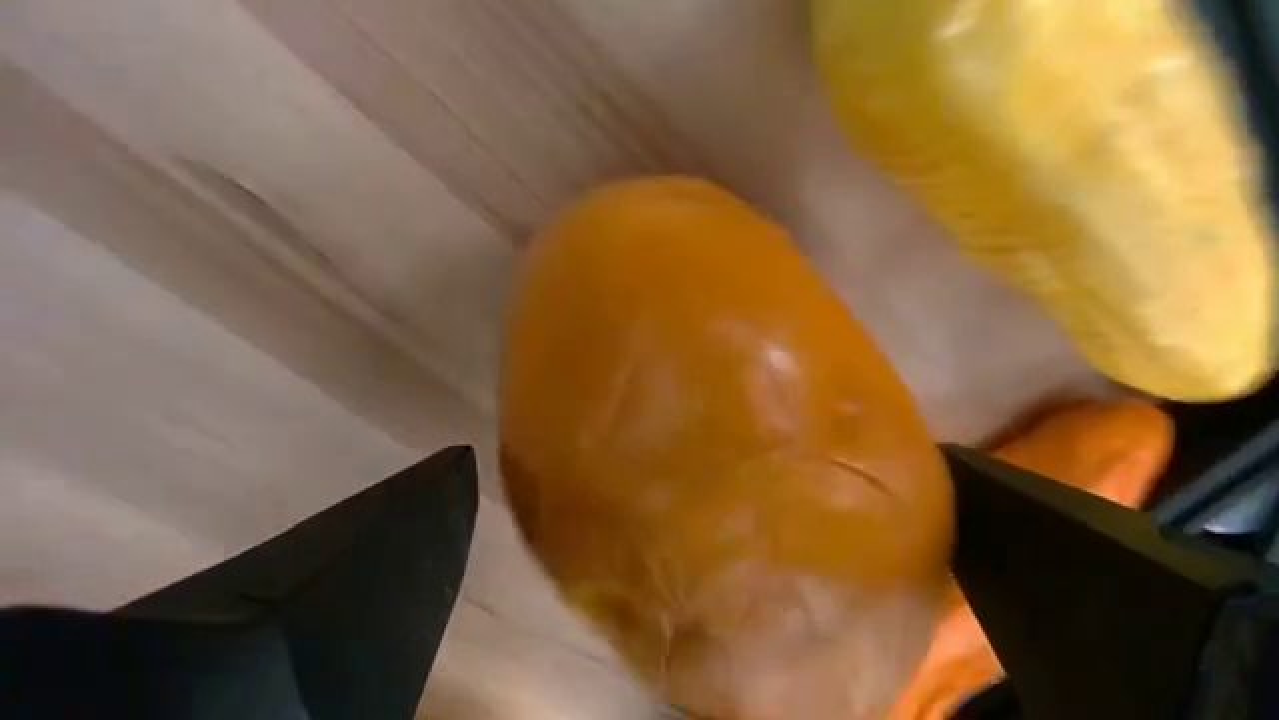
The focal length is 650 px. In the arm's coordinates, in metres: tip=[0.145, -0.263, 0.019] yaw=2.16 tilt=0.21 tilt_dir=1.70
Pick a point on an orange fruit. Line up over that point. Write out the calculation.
Orange fruit: pixel (722, 451)
Going straight down, the gripper lands at: (716, 473)
Offset right in the picture ≈ -0.006 m
Offset up in the picture ≈ 0.020 m
Picture right, in the arm's axes = (cos(yaw), sin(yaw)) = (cos(2.16), sin(2.16)) = (-0.556, 0.831)
Picture up, in the arm's axes = (-sin(yaw), cos(yaw)) = (-0.831, -0.556)
Move = offset right · picture right + offset up · picture up = -0.006 · (-0.556, 0.831) + 0.020 · (-0.831, -0.556) = (-0.013, -0.016) m
Goal = tip + move = (0.145, -0.263) + (-0.013, -0.016) = (0.132, -0.279) m
Length of the move = √((-0.013)² + (-0.016)²) = 0.021 m
Lined up before the move (within 0.02 m)? 0.021 ≥ 0.02, so no
